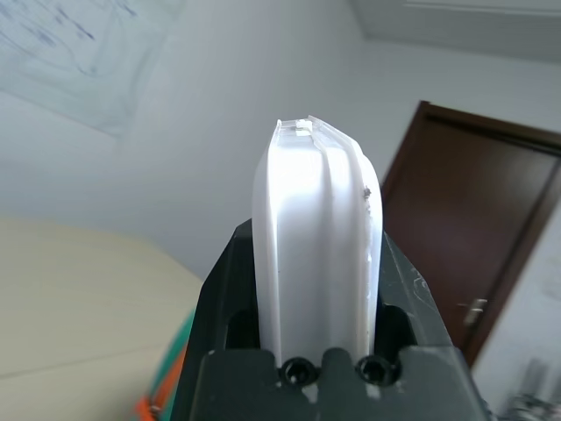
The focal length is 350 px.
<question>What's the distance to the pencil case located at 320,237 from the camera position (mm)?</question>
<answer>Somewhere near 76 mm.</answer>
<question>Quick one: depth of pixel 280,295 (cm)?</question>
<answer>Looks like 7.8 cm.</answer>
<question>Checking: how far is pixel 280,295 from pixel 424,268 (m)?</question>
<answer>Best guess: 1.817 m.</answer>
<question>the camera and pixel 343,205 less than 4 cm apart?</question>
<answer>No.</answer>
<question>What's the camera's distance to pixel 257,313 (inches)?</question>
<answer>I'd estimate 3.2 in.</answer>
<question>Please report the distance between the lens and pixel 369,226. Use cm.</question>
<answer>I'd estimate 7.5 cm.</answer>
